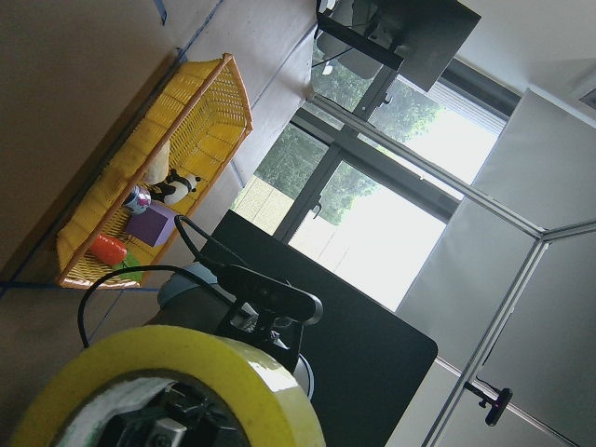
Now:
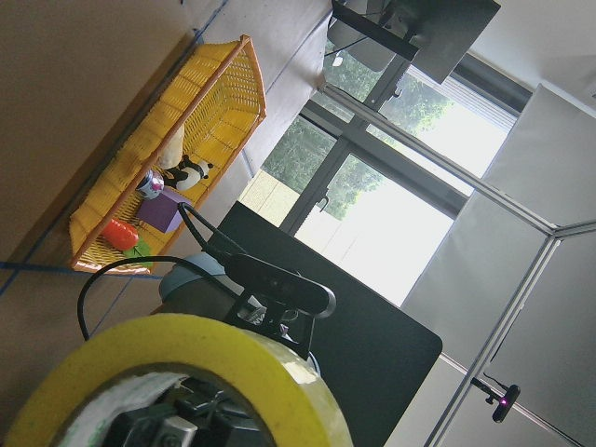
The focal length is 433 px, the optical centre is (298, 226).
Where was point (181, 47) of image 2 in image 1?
[164, 67]
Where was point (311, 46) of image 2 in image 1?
[297, 58]
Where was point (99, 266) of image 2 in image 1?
[87, 282]
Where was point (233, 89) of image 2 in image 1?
[218, 104]
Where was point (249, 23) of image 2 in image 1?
[233, 40]
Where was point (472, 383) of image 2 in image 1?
[465, 387]
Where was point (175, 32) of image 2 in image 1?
[158, 52]
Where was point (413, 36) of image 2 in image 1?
[397, 47]
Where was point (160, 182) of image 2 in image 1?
[147, 197]
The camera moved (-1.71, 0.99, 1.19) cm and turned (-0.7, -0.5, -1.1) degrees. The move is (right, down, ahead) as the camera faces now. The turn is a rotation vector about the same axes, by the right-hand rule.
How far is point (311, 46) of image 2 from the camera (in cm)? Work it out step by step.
In image 1: (297, 58)
Lens distortion: small
Corrected for the turn = (297, 58) rotated by (0.7, 0.5, 1.1) degrees = (304, 52)
Shift in x = 304 - 311 = -7 px, too small to triangulate
Depth ≈ 114.1 cm
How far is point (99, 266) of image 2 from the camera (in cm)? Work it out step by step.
In image 1: (87, 282)
Lens distortion: small
Corrected for the turn = (87, 282) rotated by (0.7, 0.5, 1.1) degrees = (91, 272)
Shift in x = 91 - 99 = -8 px, too small to triangulate
Depth ≈ 63.2 cm
